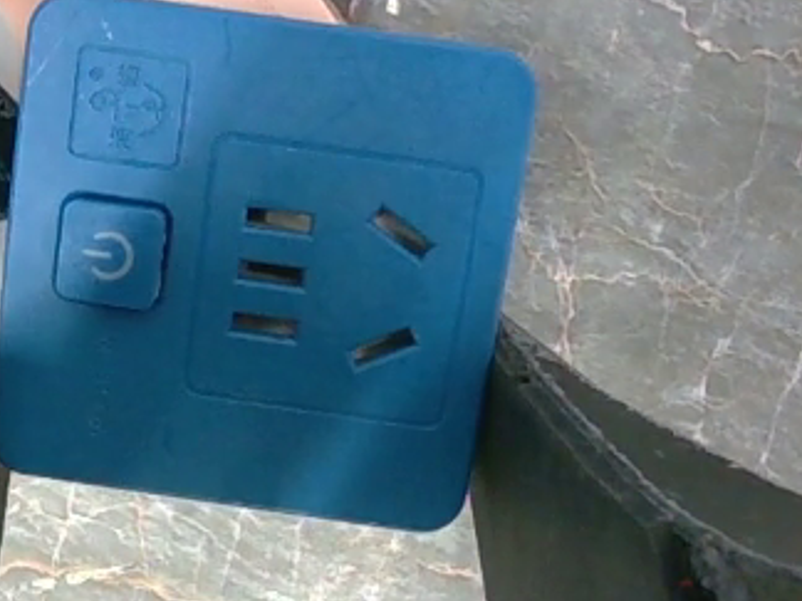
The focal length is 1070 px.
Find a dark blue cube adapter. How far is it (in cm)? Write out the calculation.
Position in the image: (268, 179)
Edges: (9, 225), (501, 296)
Span in pixels = √((501 − 9)² + (296 − 225)²) = 497 px
Real span ≈ 5.8 cm
Depth = focal length × real span ÷ span in pixels = 1070 × 5.8 ÷ 497 = 12.5 cm
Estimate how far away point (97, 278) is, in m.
0.124
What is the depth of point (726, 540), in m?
0.072
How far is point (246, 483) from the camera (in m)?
0.128
